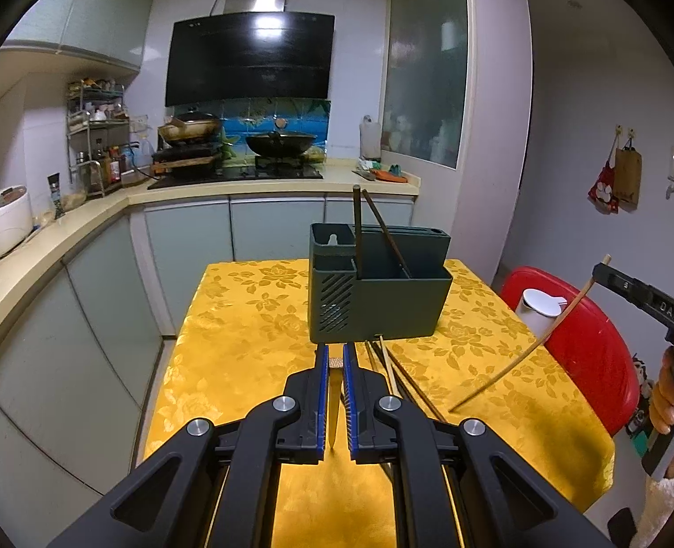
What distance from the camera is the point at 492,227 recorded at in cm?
92.0

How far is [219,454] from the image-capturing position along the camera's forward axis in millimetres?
60

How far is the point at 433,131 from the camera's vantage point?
92.2 cm

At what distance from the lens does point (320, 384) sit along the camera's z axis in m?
0.09

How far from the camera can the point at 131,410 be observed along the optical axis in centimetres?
71.3

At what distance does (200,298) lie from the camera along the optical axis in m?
0.47

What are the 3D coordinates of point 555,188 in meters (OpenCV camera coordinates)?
(1.686, -0.678, 1.522)

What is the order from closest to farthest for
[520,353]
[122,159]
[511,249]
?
[520,353] < [122,159] < [511,249]

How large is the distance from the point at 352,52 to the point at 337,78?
0.20 meters

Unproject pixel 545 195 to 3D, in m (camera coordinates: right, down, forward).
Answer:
(1.651, -0.643, 1.634)

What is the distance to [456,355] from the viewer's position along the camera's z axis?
1.294ft

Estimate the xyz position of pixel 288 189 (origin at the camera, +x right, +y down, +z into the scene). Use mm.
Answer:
(-178, -313, 964)

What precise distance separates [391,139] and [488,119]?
0.67 m

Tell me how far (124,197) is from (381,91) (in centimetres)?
141.2

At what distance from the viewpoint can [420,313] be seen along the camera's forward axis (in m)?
0.40

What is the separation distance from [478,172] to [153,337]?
151.6 cm

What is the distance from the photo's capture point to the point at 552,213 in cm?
159.6

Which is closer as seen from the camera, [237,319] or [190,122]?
[237,319]

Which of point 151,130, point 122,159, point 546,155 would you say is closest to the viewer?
point 122,159

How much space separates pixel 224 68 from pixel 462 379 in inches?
59.30

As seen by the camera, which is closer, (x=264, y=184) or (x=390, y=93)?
(x=264, y=184)

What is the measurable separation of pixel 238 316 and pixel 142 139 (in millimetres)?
1384

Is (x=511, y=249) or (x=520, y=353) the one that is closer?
(x=520, y=353)
